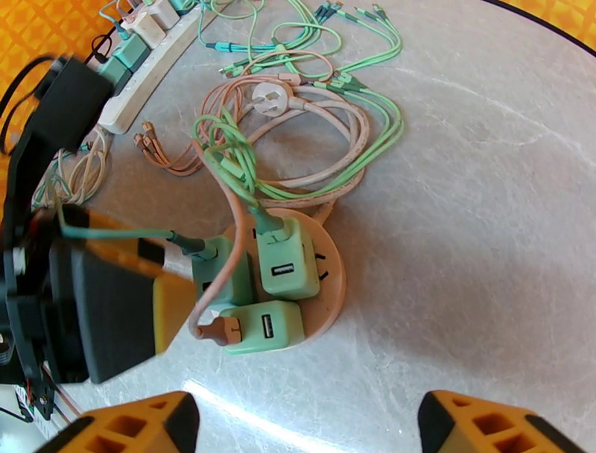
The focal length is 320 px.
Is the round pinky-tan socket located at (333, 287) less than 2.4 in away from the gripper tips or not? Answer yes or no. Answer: no
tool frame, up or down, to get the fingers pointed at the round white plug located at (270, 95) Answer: up
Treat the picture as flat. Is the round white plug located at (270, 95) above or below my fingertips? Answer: above
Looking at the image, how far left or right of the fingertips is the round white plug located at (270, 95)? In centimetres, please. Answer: left: 3.9 cm
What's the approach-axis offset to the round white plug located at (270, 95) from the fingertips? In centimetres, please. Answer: around 25.6 cm
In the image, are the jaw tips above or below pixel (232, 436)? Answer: above
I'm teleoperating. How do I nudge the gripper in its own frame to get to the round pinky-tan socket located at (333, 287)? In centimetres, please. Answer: right: 1.4 cm; down: 3.1 cm; forward: 10.6 cm
